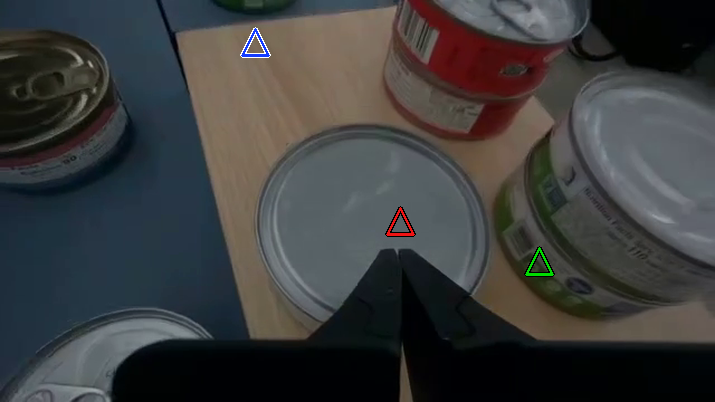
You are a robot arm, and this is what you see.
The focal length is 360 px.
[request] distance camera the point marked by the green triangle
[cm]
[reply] 14.7
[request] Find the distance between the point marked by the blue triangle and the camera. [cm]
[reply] 21.5
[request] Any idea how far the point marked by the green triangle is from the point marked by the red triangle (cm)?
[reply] 6.0
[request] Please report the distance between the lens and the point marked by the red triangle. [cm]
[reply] 13.8
